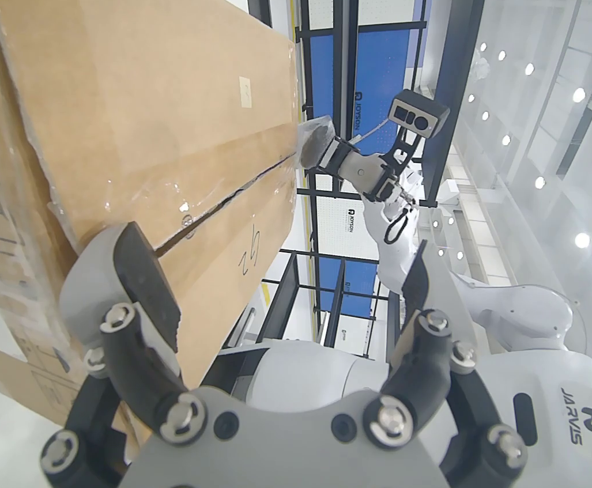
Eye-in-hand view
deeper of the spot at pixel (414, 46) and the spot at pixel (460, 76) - The spot at pixel (414, 46)
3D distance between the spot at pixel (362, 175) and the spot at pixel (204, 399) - 13.6 in
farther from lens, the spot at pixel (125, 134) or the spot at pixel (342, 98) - The spot at pixel (342, 98)
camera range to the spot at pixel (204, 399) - 2.4 in
